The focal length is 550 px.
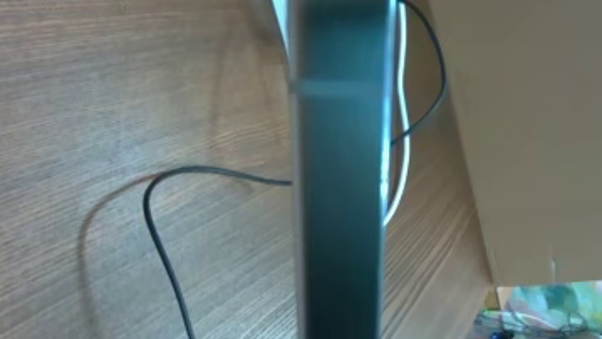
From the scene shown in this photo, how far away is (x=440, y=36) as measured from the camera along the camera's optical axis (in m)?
0.86

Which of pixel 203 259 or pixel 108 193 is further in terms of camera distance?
pixel 203 259

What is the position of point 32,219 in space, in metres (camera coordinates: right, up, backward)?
(-0.153, -0.029, -0.322)

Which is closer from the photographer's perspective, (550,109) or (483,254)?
(550,109)

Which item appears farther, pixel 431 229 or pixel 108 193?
pixel 431 229

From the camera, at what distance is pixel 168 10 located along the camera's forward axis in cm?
42.9

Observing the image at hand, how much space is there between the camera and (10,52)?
1.080 feet

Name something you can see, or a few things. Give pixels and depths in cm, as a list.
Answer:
- phone (344, 158): 5.2 cm

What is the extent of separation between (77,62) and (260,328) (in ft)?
0.81

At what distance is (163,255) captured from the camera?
38.9cm

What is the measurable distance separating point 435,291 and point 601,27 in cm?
43.4

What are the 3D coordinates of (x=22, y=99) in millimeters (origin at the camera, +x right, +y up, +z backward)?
(-159, 39, -330)

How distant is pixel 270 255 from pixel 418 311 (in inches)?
11.83

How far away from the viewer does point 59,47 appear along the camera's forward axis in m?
0.35

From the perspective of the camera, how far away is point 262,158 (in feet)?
1.61

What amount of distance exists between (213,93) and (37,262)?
195 mm

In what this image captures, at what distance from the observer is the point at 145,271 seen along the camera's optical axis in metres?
0.38

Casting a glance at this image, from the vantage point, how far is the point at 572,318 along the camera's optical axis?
2274 millimetres
